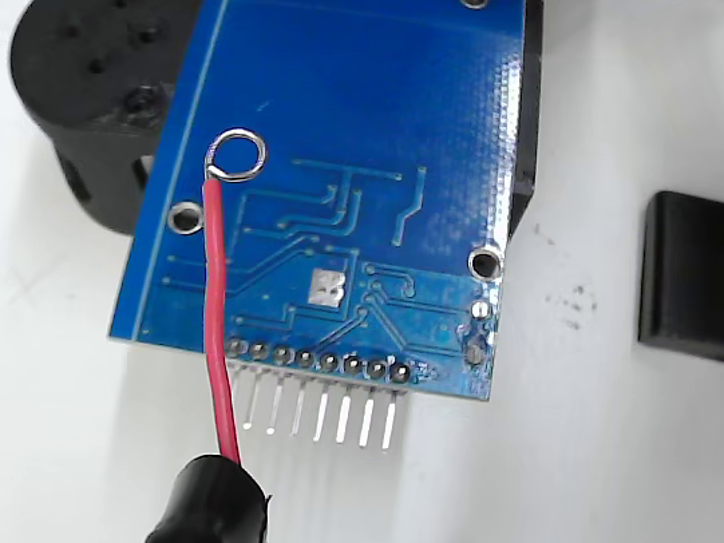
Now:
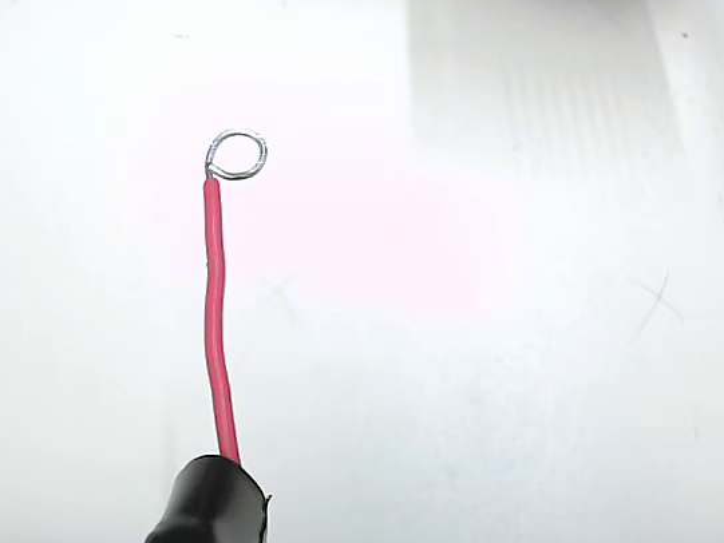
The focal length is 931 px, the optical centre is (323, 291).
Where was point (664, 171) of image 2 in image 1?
out of view
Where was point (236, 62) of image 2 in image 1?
out of view
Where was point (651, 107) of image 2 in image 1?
[371, 480]
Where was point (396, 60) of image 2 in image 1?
[108, 406]
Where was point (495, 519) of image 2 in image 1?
out of view
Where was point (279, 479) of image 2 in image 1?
out of view
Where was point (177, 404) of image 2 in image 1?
out of view
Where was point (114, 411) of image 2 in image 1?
out of view
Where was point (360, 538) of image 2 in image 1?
out of view
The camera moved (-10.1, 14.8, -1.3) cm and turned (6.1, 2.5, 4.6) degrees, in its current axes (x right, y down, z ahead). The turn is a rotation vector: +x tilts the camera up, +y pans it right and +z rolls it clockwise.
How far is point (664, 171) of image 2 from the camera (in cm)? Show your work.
Same point in image 1: out of view, so can't triangulate
Depth by eye: about 27.4 cm
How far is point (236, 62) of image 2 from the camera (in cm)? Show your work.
Same point in image 1: out of view, so can't triangulate
Depth by eye: about 29.4 cm
